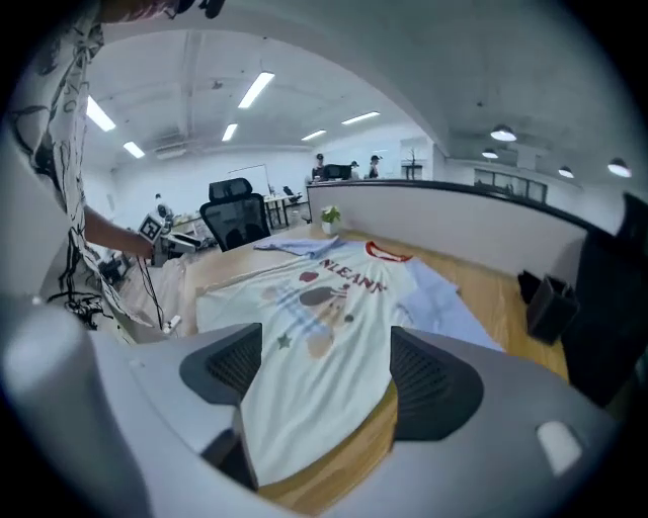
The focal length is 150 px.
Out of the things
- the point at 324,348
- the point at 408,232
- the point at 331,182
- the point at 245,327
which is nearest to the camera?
the point at 245,327

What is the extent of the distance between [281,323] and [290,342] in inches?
2.09

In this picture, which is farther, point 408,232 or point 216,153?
point 216,153

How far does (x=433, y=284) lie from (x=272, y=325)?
1.361 ft

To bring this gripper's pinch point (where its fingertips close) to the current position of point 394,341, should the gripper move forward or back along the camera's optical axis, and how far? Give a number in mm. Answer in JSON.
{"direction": "back", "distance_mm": 29}

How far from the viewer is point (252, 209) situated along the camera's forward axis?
122.1 centimetres

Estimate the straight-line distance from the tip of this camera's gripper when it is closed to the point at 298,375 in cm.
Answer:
17.4

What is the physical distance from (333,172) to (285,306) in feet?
4.497

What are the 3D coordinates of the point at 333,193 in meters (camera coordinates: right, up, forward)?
(0.061, 0.339, 0.845)

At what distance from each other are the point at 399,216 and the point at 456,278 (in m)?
0.347

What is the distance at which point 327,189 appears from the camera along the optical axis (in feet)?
2.845

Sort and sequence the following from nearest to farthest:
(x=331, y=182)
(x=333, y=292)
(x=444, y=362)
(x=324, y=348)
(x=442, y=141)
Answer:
(x=444, y=362) < (x=324, y=348) < (x=333, y=292) < (x=331, y=182) < (x=442, y=141)

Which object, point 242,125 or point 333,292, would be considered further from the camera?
point 242,125

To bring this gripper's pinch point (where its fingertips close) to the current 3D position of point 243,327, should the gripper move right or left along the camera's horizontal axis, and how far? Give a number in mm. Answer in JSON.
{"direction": "left", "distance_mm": 38}

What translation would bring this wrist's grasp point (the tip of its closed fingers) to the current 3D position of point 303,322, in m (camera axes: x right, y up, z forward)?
(-0.034, -0.093, 0.198)

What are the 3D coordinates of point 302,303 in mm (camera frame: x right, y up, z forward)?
(-50, -121, 357)

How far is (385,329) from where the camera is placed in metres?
0.261

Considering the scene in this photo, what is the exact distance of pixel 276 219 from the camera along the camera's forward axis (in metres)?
4.600

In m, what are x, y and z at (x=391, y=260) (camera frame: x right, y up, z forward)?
(0.235, -0.027, 0.500)

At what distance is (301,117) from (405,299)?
252.20 inches

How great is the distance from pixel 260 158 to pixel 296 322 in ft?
21.921

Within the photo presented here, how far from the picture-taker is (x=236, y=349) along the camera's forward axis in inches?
2.40

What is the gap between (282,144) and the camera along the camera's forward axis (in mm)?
5550

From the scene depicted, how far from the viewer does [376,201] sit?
67.6 cm

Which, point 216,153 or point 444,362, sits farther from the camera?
point 216,153

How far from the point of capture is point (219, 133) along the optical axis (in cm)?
381.3

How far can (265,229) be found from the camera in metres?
1.311
